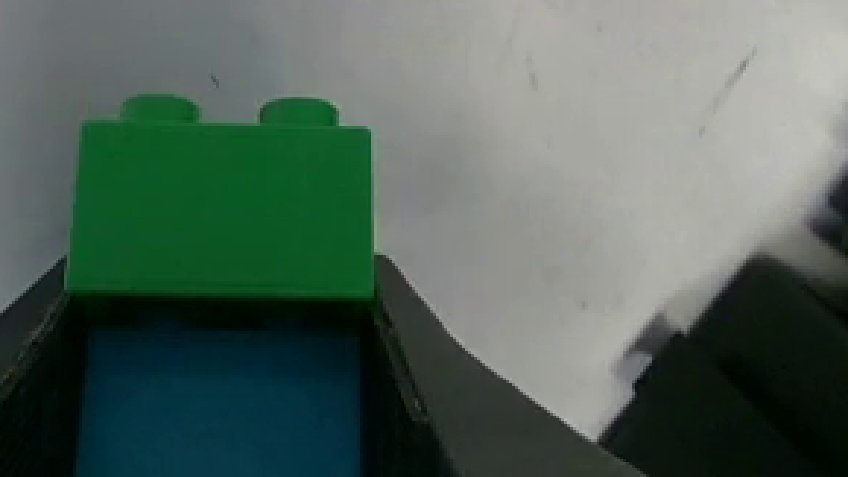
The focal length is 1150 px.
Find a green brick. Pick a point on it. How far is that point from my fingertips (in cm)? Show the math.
Where the fingertips would meet: pixel (228, 269), depth ≈ 14.9 cm
Green brick: pixel (203, 212), depth ≈ 11.7 cm
Ahead = object depth - fingertip depth = 11.7 - 14.9 = -3.2 cm
Right of the fingertips ≈ -0.1 cm
Down from the fingertips ≈ -1.0 cm
Distance = sqrt(ahead^2 + right^2 + down^2) = sqrt((-3.2)^2 + (-0.1)^2 + (-1.0)^2) = 3.4 cm
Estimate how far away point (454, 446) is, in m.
0.085
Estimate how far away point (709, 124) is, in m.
0.190
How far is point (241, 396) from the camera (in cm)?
12.2
